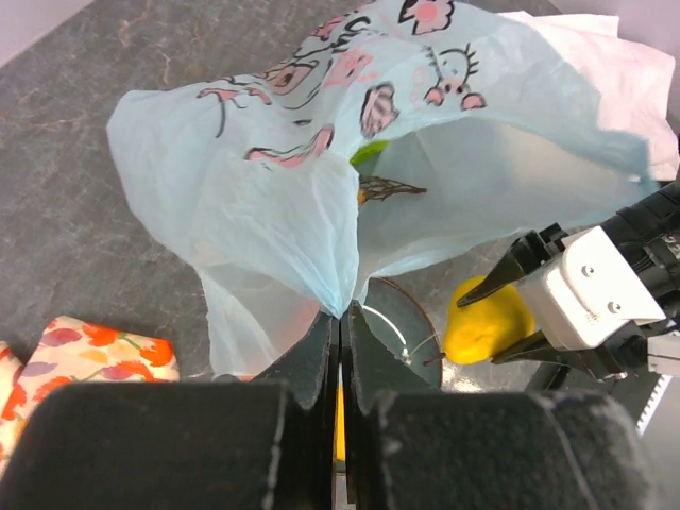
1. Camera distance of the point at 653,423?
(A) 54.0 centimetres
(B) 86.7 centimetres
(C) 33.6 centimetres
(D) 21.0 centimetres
A
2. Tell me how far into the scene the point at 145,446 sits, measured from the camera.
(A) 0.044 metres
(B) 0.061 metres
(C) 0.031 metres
C
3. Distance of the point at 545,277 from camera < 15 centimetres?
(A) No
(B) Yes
A
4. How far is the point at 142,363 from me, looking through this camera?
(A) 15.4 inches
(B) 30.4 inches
A
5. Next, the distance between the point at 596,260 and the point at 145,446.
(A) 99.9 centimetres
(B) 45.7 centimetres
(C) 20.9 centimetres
C
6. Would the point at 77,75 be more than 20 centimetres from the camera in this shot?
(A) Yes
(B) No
A
